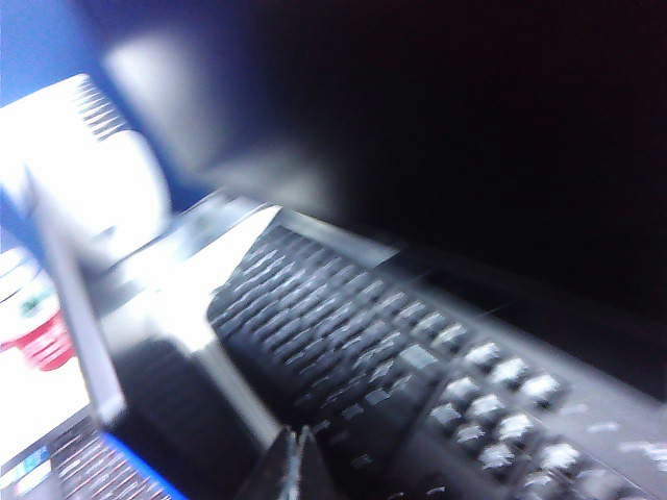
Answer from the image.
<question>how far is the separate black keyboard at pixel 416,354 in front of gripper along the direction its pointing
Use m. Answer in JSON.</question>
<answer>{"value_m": 0.176}</answer>
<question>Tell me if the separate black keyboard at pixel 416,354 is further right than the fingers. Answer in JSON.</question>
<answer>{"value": true}</answer>
